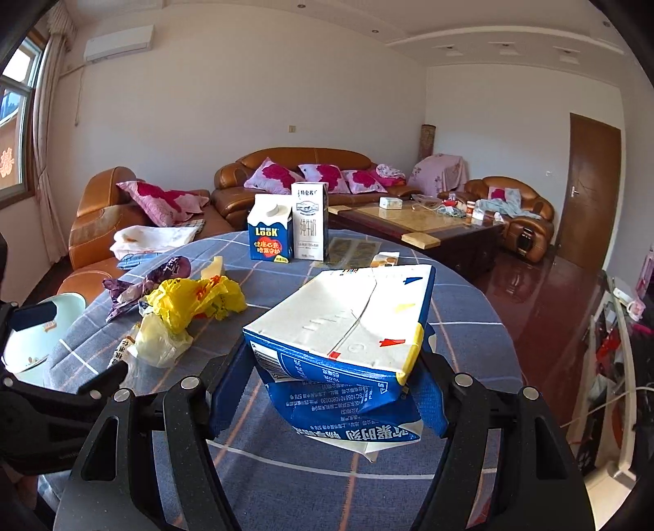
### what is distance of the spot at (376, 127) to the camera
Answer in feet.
That's 10.6 feet.

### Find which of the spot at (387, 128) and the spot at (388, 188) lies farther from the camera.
The spot at (387, 128), I'd say.

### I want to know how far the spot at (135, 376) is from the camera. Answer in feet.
Roughly 0.5 feet.

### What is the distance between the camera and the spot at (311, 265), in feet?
About 1.3 feet.

